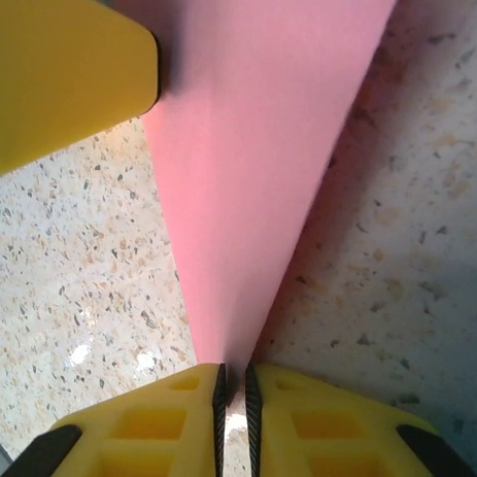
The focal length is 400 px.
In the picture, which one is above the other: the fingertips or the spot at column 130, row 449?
the fingertips

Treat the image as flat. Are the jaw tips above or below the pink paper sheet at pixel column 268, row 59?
below

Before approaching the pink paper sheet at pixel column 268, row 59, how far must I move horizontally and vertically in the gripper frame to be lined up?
0.6cm to the right, 6.8cm up

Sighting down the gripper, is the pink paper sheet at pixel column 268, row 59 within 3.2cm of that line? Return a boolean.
false

